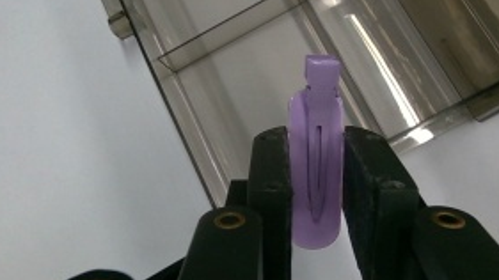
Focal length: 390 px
The purple hair clip at (x=315, y=185) appears at a camera distance of 9.3cm.
The purple hair clip at (x=315, y=185) measures 1.3cm across.
In real life, the purple hair clip at (x=315, y=185) is about 4.7cm long.
